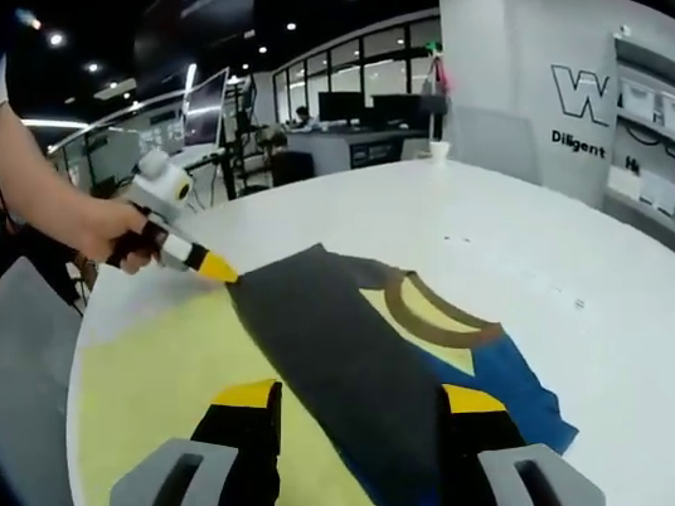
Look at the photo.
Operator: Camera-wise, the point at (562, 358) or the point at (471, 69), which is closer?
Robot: point at (562, 358)
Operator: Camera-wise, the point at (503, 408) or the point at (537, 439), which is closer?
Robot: point at (503, 408)
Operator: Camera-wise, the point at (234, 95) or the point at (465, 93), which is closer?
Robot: point at (465, 93)
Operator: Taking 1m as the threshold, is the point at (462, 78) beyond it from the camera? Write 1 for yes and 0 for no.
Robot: 1
